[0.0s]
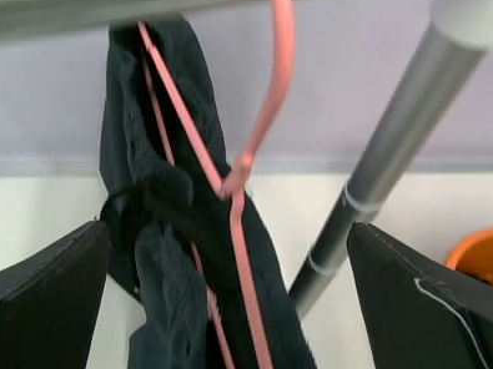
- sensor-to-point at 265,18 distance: 45.5 centimetres
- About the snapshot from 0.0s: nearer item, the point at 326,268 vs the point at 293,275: The point at 326,268
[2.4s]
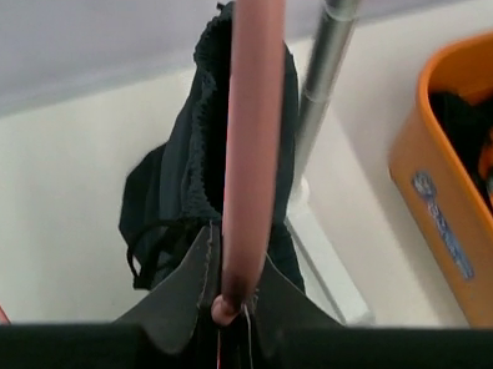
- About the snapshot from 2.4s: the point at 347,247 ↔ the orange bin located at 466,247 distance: 13.8 centimetres
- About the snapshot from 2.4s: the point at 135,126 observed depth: 62.4 centimetres
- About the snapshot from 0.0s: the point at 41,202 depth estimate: 59.3 centimetres
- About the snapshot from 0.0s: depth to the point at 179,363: 27.1 centimetres
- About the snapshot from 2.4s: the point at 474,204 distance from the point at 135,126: 40.6 centimetres
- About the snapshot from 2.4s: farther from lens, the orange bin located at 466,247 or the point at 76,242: The point at 76,242
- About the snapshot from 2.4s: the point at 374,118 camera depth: 64.9 centimetres
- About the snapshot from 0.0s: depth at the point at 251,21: 45.7 centimetres
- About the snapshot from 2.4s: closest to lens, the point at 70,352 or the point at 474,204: The point at 70,352
